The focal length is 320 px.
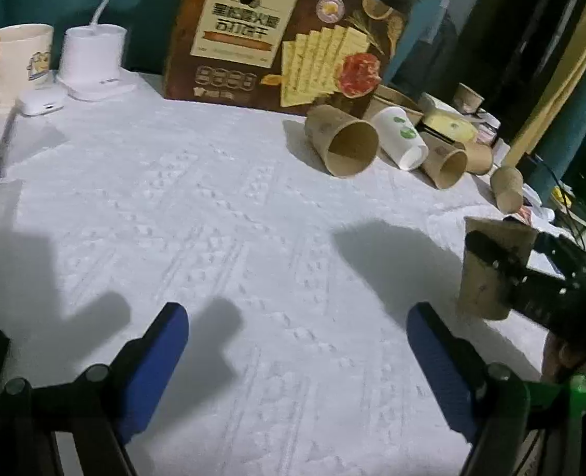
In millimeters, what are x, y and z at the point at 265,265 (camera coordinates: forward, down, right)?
(231, 20, -20)

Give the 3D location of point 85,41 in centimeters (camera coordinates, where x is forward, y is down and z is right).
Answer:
(26.4, -22.7, -24.9)

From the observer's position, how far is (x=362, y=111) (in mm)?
499

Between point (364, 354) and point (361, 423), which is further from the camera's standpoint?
point (364, 354)

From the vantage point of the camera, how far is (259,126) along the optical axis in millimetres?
387

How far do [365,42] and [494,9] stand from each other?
3.554 ft

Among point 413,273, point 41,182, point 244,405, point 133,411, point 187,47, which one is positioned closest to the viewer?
point 133,411

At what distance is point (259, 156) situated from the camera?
33.4cm

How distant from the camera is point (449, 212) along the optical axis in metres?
0.413

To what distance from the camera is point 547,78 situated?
78.2cm

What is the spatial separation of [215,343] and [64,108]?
309 millimetres

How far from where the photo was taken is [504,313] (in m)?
0.231

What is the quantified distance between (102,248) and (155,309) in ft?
0.190

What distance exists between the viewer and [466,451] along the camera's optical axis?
0.544 feet

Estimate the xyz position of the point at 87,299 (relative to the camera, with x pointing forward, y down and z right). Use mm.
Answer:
(156, 38, -120)

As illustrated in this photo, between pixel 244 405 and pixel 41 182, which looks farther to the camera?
pixel 41 182

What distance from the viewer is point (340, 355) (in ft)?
0.651

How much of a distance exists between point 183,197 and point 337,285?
14.1 cm

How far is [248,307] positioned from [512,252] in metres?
0.209

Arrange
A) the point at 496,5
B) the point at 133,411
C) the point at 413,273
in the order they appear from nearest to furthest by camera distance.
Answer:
1. the point at 133,411
2. the point at 413,273
3. the point at 496,5

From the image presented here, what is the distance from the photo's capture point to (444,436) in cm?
17.3

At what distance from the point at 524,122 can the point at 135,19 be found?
4.010ft

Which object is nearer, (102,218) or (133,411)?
(133,411)
